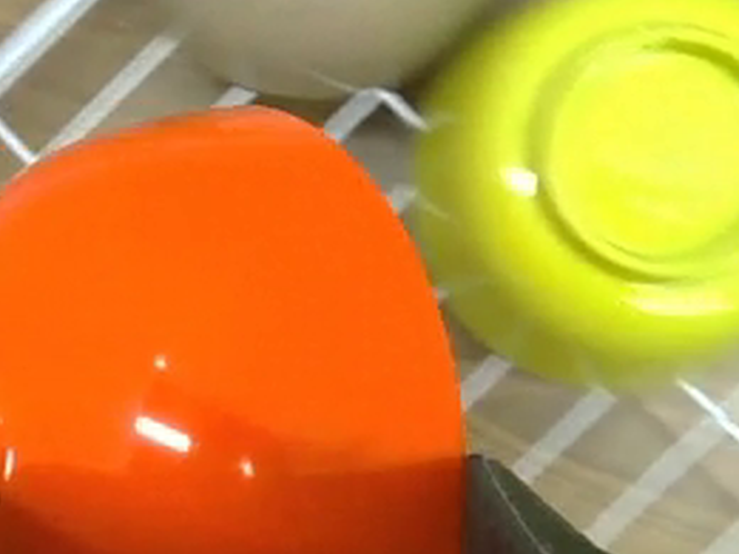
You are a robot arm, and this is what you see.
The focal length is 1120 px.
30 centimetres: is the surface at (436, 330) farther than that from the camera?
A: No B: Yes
A
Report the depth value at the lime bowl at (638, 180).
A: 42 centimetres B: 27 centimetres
B
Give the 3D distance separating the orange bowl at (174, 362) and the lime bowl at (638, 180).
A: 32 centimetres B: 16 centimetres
B
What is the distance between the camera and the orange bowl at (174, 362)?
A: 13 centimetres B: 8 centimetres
A
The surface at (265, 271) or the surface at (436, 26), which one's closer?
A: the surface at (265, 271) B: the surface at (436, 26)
A
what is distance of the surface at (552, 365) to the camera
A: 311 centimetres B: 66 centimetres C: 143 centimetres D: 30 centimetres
D
